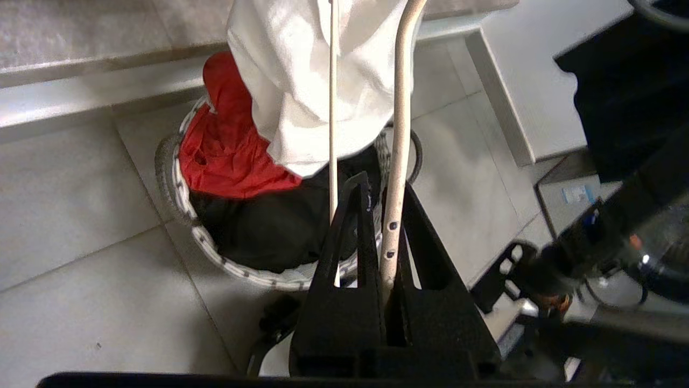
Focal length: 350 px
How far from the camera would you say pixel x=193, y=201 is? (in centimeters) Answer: 48.4
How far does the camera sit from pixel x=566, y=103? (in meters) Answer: 1.273
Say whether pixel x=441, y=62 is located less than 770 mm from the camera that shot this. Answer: nope
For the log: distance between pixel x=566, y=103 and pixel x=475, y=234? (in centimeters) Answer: 57.8
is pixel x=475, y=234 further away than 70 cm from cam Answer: yep
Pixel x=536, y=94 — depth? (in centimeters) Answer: 133.0
